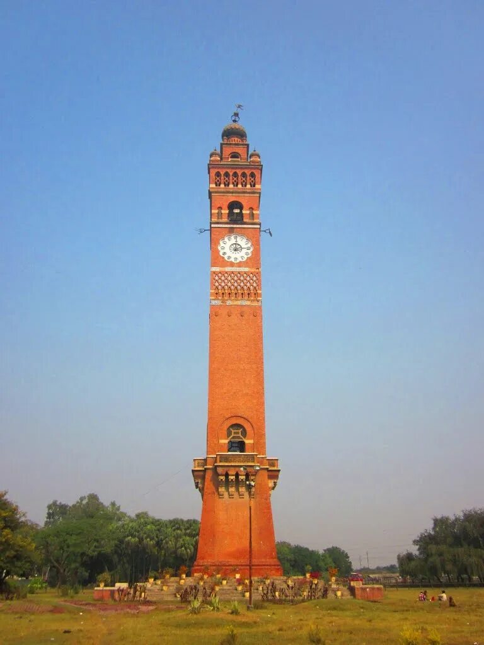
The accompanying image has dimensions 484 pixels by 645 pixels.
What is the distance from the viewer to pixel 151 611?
2331 cm

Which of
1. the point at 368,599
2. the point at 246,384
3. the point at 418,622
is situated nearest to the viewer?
the point at 418,622

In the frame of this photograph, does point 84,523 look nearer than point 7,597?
No

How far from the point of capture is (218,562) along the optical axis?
105 feet

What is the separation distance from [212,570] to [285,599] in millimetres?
5978

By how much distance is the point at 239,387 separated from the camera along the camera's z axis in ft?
121

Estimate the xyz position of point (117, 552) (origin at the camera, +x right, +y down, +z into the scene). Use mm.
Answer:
(-12079, 22353, 55969)

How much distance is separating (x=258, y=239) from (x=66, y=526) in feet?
104

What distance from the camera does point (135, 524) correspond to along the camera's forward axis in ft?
183

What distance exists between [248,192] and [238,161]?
2.76 meters

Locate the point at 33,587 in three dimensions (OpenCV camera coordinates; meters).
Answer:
(-16.07, 20.39, 44.38)

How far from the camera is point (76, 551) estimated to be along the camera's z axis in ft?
164

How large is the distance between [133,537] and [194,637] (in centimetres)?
4163

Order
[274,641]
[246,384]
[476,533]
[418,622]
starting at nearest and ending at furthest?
[274,641] < [418,622] < [246,384] < [476,533]

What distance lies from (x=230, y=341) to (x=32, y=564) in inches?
723

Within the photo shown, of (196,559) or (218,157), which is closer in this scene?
(196,559)

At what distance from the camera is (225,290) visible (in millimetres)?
39406

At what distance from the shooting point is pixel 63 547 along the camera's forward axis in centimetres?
5066

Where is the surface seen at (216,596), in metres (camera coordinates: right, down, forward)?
(-1.13, 12.16, 25.55)

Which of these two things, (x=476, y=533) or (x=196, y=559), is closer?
(x=196, y=559)

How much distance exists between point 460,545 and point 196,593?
2963 cm

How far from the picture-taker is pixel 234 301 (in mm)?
39188

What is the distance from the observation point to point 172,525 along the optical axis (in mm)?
57125
